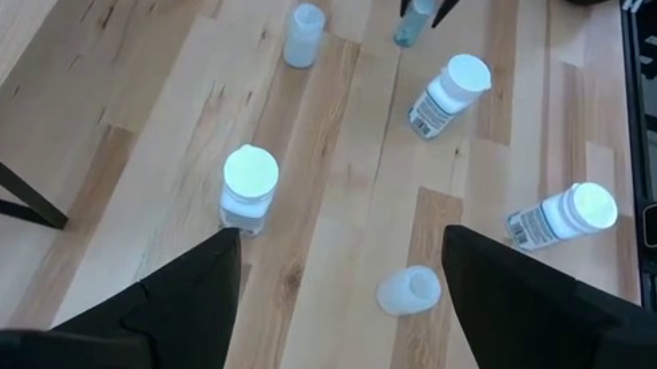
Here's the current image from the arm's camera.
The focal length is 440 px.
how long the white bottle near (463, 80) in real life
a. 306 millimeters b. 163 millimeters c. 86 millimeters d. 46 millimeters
c. 86 millimeters
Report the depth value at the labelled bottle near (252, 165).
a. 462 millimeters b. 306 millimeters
b. 306 millimeters
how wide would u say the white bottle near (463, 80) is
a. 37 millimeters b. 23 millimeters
a. 37 millimeters
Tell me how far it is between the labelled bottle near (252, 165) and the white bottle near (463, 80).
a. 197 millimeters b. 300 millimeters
a. 197 millimeters
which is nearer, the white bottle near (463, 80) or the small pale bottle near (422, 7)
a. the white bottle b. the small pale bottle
a. the white bottle
